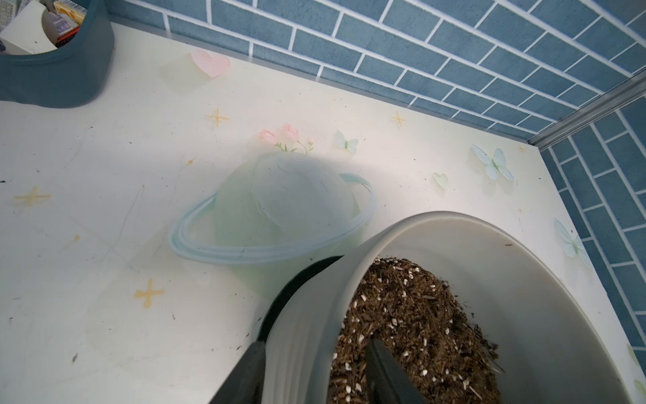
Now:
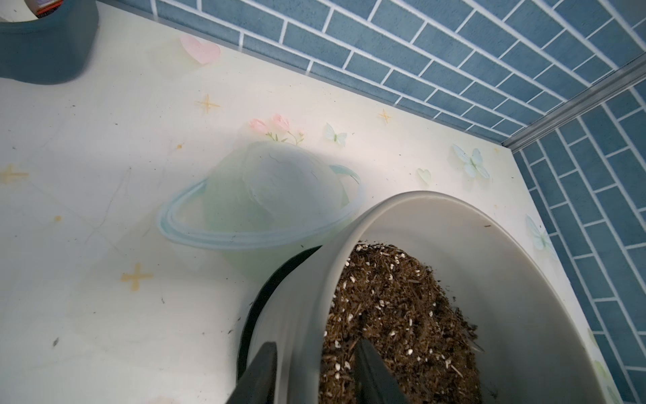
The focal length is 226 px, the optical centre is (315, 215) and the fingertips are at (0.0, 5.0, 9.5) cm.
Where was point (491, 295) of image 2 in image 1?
[513, 313]
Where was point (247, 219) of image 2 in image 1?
[256, 232]
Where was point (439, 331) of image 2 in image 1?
[456, 350]
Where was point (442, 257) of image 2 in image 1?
[459, 272]
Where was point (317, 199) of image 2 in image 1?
[326, 210]
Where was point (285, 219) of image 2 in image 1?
[294, 232]
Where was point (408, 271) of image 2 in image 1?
[423, 286]
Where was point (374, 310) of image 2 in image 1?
[387, 329]
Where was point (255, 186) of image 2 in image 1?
[264, 199]
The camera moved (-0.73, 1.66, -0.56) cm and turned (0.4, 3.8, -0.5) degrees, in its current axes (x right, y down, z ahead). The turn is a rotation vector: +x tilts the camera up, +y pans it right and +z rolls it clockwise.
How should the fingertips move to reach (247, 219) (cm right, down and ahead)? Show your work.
Match in image 1: (256, 232)
Lens distortion: small
Corrected for the turn = (256, 232) rotated by (-0.4, -3.8, 0.5) degrees = (239, 233)
Parallax in y = 233 - 219 = 14 px
Pixels from centre = 233 - 215 = 18 px
Depth = (focal length × move down - pixels from centre × move ahead) / parallax = (226 × 1.66 - 18 × (-0.56)) / 14 = (375.16 - (-10.08)) / 14 = 385.24 / 14 = 27.5 cm
Right of the camera ≈ -8.3 cm
Down from the camera ≈ 0.3 cm
From the fingertips = (right, down, depth) - fingertips = (-8.3, 0.3, 27.5) - (0.0, 5.0, 9.5) = (-8.3, -4.7, 18.0) cm
Would closing now pinch that exact spot? no
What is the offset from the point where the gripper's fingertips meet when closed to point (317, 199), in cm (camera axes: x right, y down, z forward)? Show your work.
Match in image 1: (326, 210)
Lens distortion: small, but non-square pixels can throw off triangulation
Depth by eye ≈ 31.8 cm
Right of the camera ≈ 0.2 cm
Down from the camera ≈ -2.1 cm
From the fingertips = (right, down, depth) - fingertips = (0.2, -2.1, 31.8) - (0.0, 5.0, 9.5) = (0.2, -7.1, 22.3) cm
Would closing now pinch that exact spot? no
